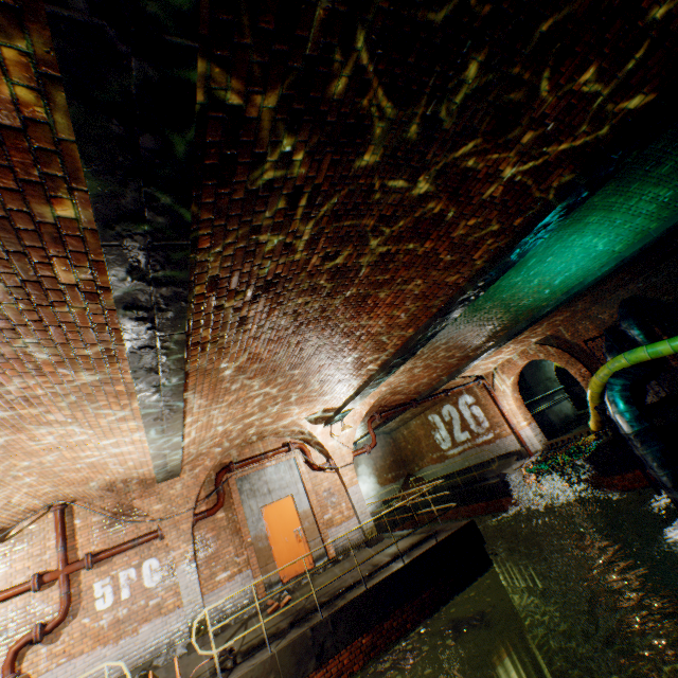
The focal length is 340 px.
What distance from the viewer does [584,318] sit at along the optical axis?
13.1 m

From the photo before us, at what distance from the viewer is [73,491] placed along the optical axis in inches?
315

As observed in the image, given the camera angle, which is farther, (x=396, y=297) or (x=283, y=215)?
(x=396, y=297)

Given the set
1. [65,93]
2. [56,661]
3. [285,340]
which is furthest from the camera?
[56,661]

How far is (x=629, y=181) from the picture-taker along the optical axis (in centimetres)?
570

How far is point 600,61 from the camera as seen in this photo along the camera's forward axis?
10.1 feet

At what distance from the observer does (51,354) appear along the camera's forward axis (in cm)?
345

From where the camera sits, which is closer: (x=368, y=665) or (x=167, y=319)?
(x=167, y=319)

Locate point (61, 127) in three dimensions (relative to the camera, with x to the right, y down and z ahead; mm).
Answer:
(-1456, -1110, 1781)

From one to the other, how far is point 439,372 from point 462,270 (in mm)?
7671

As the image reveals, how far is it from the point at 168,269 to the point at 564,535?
16273 mm

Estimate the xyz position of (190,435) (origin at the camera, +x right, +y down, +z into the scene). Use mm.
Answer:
(-3130, 2038, 7129)

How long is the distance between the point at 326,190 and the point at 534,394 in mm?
18859

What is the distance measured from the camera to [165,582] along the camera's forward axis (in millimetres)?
8750

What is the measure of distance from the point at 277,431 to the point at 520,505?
429 inches

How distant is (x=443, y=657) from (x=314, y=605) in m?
3.32

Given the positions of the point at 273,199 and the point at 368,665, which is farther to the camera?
the point at 368,665

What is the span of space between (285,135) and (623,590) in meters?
16.8

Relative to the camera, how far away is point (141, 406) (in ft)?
15.1

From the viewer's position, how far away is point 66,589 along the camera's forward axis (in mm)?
7914

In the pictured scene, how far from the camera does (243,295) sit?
3867 mm

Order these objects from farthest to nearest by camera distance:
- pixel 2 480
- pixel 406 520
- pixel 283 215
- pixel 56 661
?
pixel 406 520, pixel 56 661, pixel 2 480, pixel 283 215

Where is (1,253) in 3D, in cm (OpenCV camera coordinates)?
(-235, -59, 236)
